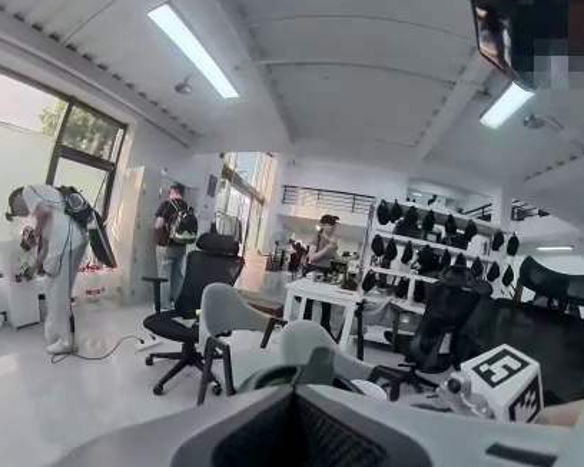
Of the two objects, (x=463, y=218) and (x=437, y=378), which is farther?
(x=463, y=218)

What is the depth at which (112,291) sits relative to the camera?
7.793 ft

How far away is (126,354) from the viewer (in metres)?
1.363

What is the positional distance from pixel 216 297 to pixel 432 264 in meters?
2.548

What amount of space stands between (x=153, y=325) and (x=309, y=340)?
1.032 meters

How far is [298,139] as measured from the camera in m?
3.532

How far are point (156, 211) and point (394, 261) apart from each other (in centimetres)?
329.5

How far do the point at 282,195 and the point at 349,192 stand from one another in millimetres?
1801

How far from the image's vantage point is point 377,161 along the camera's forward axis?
10.664 feet

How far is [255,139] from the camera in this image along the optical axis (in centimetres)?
369.7

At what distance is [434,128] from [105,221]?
4665 millimetres

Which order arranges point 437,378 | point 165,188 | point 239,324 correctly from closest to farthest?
1. point 239,324
2. point 437,378
3. point 165,188

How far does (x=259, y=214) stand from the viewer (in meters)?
6.026

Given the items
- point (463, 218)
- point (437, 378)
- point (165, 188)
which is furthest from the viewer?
point (165, 188)

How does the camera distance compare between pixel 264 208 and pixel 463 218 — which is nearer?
pixel 463 218

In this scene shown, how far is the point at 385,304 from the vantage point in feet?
5.773

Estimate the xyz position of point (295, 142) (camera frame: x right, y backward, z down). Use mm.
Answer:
(57, -3542, -1502)

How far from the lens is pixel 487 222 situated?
7.403ft

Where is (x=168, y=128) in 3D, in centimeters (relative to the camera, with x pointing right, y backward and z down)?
(-203.1, -329.0, -183.5)

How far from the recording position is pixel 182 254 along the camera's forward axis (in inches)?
105.16

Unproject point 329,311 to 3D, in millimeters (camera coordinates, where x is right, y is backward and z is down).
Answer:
(481, -2549, 967)

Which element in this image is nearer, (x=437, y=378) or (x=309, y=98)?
(x=437, y=378)

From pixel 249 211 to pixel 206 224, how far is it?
4.283 feet
